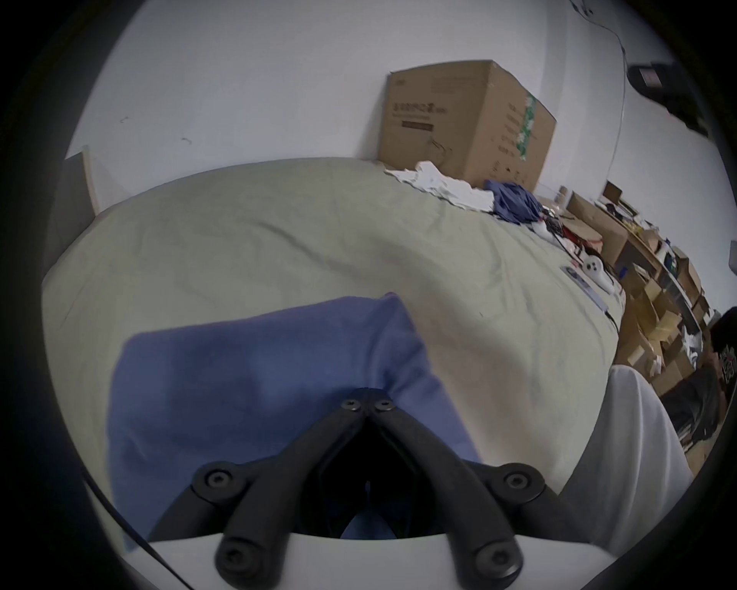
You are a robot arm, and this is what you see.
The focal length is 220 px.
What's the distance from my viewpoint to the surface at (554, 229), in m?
0.567
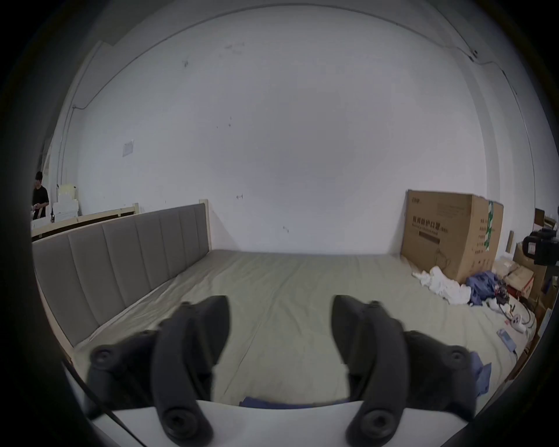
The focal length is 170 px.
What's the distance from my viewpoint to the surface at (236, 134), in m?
1.063
